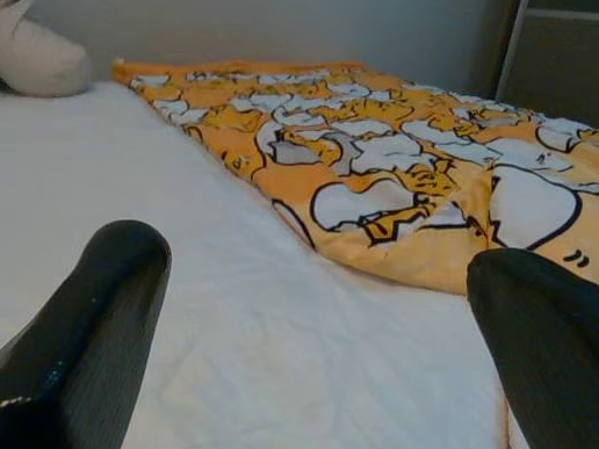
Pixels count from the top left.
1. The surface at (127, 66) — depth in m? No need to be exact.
1.11 metres
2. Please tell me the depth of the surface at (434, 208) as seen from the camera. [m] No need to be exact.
0.52 metres
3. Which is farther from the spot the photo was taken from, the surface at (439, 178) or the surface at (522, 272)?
The surface at (439, 178)
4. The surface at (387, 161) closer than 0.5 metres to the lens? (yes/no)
No
